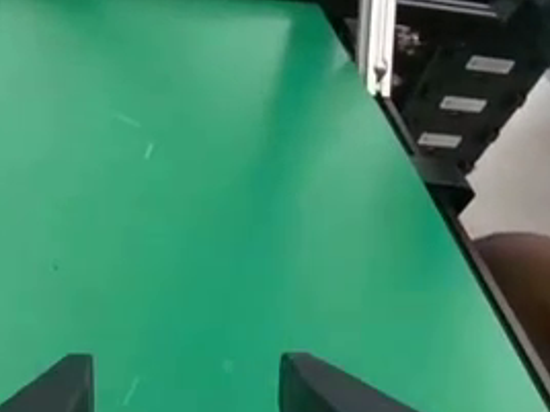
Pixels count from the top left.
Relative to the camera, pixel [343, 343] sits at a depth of 339 mm.
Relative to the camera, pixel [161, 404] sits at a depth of 279 mm.
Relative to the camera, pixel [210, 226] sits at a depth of 367 mm.
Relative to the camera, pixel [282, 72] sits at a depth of 499 mm.
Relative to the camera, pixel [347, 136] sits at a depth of 465 mm.
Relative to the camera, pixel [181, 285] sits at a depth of 330 mm.
